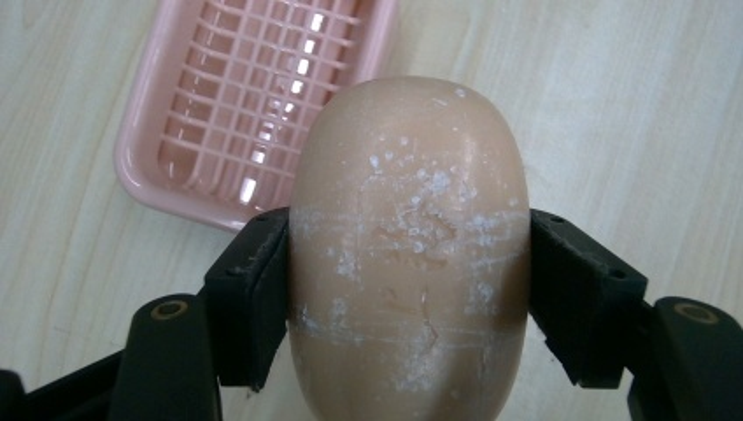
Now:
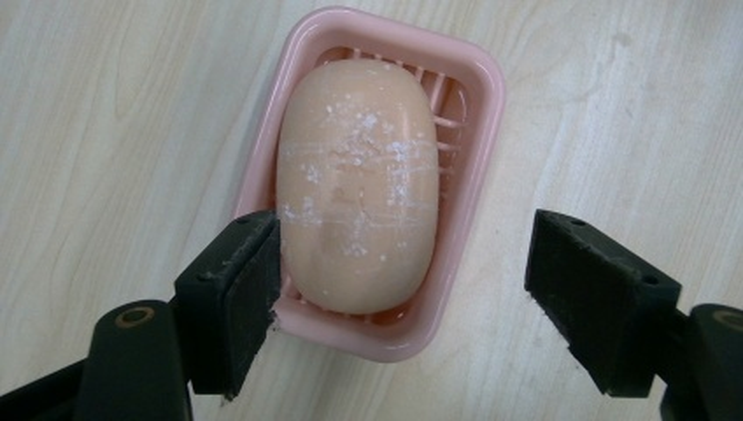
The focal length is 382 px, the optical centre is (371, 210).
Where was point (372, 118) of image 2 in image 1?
moved
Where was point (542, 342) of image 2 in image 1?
hidden
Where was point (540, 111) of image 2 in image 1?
[448, 17]
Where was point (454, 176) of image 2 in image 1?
[351, 63]
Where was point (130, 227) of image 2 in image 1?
[40, 136]
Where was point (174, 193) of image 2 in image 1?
[85, 102]
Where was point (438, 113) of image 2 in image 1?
[344, 14]
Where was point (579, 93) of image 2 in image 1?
[486, 0]
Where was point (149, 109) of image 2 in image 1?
[59, 18]
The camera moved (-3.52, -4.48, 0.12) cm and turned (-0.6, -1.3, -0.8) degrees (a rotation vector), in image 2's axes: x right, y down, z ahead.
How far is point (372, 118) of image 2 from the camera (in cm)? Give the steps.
In image 1: it moved, so can't triangulate
Estimated depth: about 12.7 cm
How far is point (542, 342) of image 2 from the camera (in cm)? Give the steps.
In image 1: hidden, so can't triangulate
Estimated depth: about 16.8 cm
